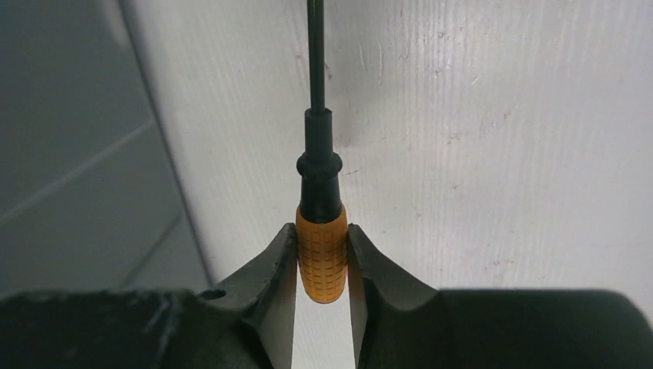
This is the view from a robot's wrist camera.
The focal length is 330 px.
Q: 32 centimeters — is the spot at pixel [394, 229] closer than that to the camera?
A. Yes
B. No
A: A.
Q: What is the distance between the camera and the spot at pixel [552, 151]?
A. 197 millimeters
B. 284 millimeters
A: A.
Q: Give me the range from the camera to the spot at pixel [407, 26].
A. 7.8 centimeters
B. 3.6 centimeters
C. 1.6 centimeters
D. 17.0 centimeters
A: D.
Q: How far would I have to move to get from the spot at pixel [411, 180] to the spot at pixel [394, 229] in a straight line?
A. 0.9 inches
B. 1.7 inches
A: B.
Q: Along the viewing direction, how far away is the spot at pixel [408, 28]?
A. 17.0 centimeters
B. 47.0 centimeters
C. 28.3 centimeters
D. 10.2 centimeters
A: A.
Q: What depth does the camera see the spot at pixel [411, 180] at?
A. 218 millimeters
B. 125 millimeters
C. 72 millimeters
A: A.
